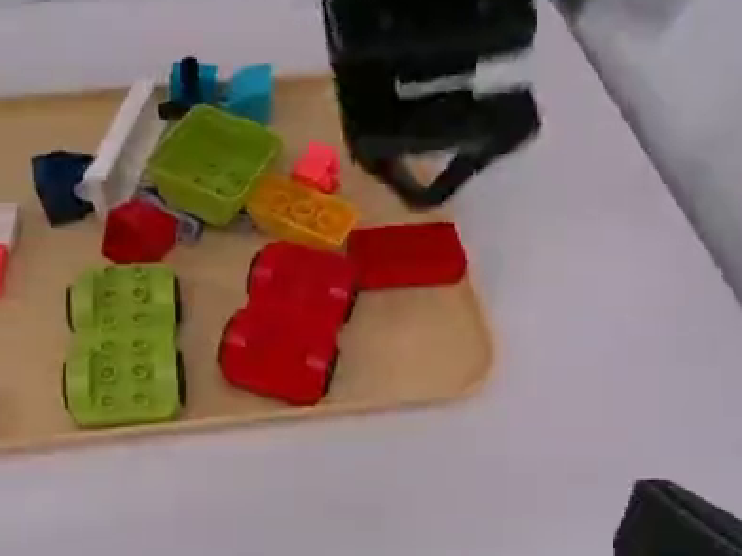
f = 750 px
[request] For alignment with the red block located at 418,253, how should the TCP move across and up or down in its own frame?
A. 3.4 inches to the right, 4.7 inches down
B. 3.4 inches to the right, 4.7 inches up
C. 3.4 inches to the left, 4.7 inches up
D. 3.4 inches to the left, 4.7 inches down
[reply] A.
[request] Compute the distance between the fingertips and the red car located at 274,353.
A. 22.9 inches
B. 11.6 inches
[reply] B.
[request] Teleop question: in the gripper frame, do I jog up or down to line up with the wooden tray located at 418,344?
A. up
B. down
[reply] B.
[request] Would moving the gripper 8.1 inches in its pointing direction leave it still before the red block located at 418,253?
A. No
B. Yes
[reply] B.
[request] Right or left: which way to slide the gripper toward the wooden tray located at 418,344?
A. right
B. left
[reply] A.
